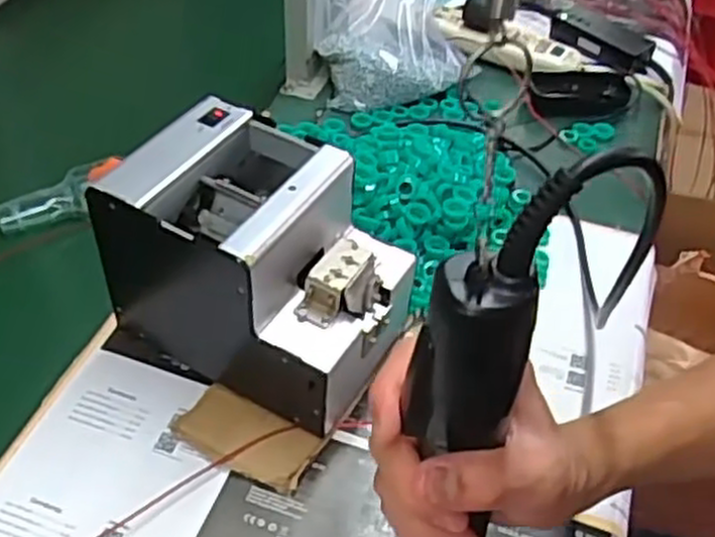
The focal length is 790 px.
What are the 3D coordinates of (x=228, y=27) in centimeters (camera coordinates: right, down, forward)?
(-29.3, -54.6, 179.7)

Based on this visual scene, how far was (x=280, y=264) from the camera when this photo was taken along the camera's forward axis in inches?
21.38

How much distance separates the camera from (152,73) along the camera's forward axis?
5.577 feet

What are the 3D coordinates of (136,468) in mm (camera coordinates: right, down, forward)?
(-147, 133, 529)

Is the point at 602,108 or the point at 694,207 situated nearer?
the point at 602,108

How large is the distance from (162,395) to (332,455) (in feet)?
0.430

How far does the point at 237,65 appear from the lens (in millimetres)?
1911

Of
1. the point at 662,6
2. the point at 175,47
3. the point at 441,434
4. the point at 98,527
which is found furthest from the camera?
the point at 175,47

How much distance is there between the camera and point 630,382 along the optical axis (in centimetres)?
61.8

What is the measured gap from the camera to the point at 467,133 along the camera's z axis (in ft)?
2.614

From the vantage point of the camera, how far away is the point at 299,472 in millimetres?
531

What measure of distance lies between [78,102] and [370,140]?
992 mm

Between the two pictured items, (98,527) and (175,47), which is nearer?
(98,527)

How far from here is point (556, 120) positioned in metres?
0.845

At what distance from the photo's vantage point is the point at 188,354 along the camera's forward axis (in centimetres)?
58.8

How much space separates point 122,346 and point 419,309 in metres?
0.233

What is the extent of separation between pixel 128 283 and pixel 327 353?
15.7 cm

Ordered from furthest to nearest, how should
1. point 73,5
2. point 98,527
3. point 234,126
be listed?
point 73,5
point 234,126
point 98,527

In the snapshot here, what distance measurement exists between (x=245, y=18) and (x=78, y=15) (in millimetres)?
485

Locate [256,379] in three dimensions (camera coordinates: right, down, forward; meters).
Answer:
(-0.072, 0.079, 0.564)

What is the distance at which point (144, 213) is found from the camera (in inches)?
18.98

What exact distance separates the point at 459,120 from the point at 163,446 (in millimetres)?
467

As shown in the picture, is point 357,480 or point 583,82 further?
point 583,82
